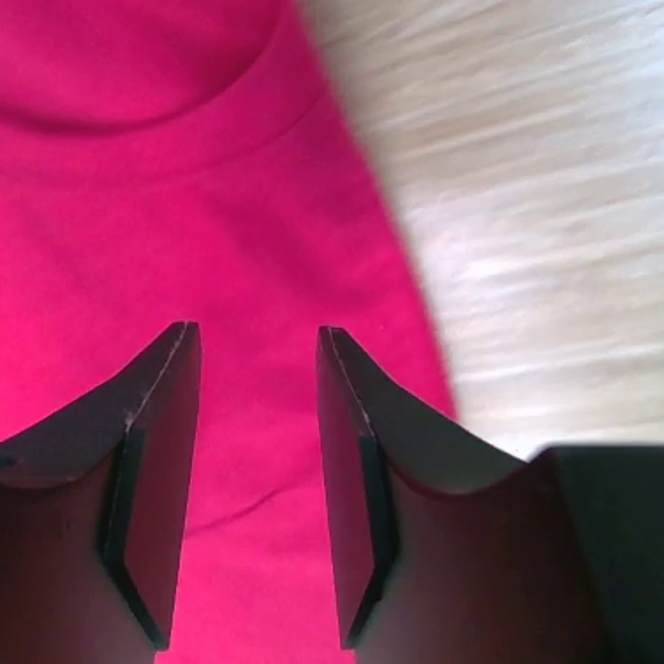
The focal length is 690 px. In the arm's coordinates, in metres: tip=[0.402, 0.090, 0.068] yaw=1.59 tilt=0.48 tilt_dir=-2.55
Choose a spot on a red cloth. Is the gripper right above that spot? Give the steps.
Red cloth: pixel (23, 127)
Where the gripper would land: (305, 245)
Error right in the image ≈ -0.084 m
Error up in the image ≈ 0.027 m
Image right, in the arm's axes = (cos(yaw), sin(yaw)) = (cos(1.59), sin(1.59)) = (-0.019, 1.000)
Image up, in the arm's axes = (-sin(yaw), cos(yaw)) = (-1.000, -0.019)
Move = error right × image right + error up × image up = -0.084 × (-0.019, 1.000) + 0.027 × (-1.000, -0.019) = (-0.025, -0.085) m
Target = tip + move = (0.402, 0.090) + (-0.025, -0.085) = (0.377, 0.005) m
Length of the move = √((-0.025)² + (-0.085)²) = 0.089 m
Lined up (within 0.02 m)? 0.089 ≥ 0.02, so no
